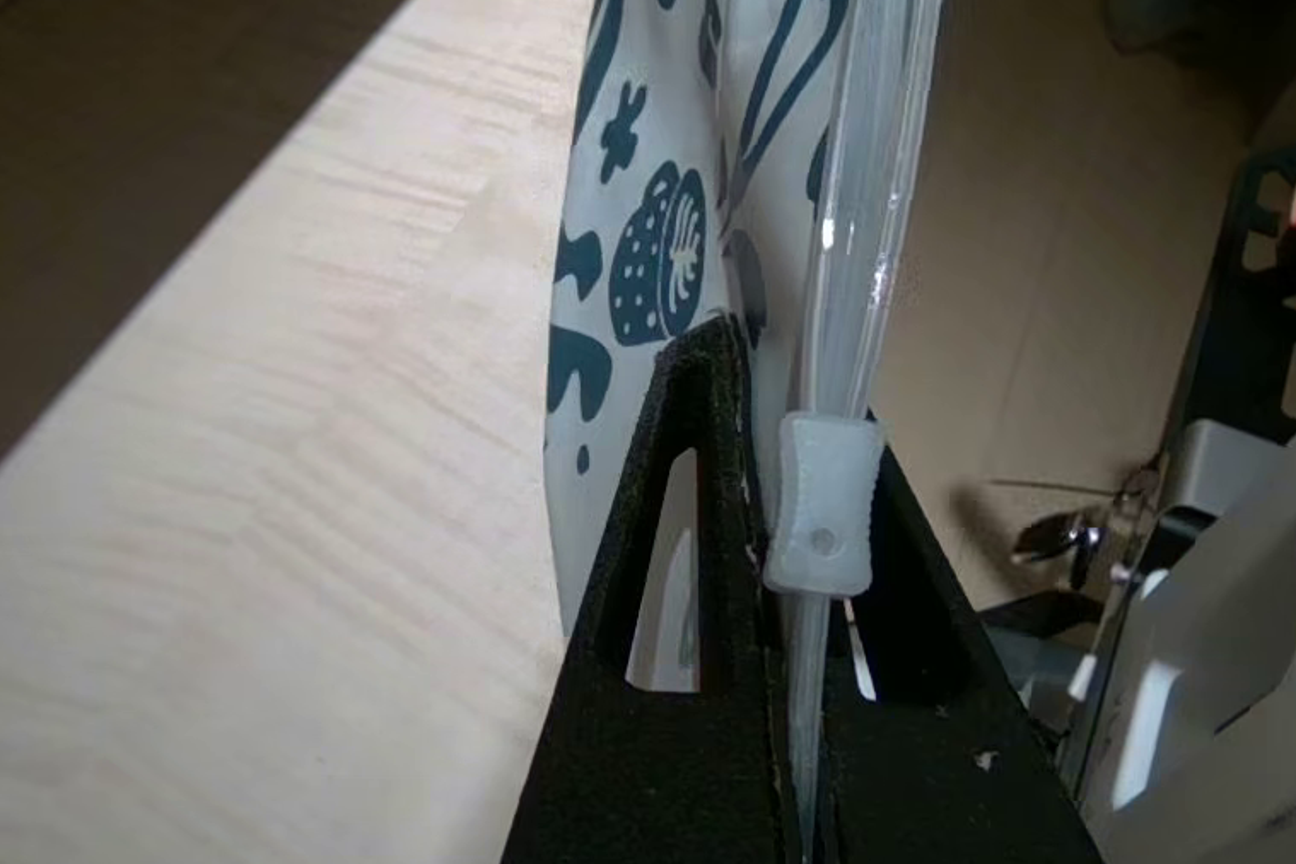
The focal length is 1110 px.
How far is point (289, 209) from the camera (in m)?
0.39
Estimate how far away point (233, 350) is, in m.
0.36
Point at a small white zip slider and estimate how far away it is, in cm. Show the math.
Location: (822, 530)
Endpoints: (815, 595), (835, 415)
Span in pixels = √((835 - 815)² + (595 - 415)²) = 181 px
Physical span ≈ 1.5 cm
Depth = focal length × physical span / span in pixels = 1110 × 1.5 / 181 = 9.2 cm
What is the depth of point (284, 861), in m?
0.28
